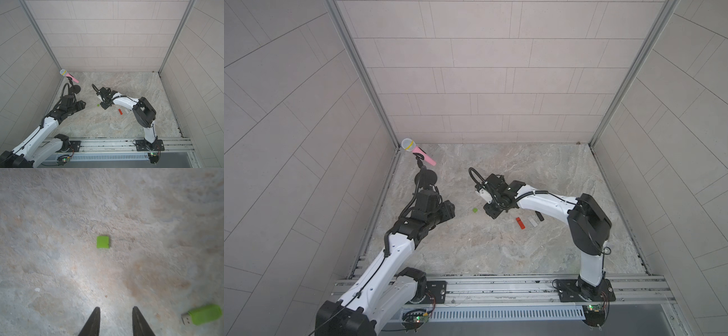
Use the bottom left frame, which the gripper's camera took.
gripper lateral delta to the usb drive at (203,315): 0.130 meters to the right
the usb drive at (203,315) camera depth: 0.141 meters
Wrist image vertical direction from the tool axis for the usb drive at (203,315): down
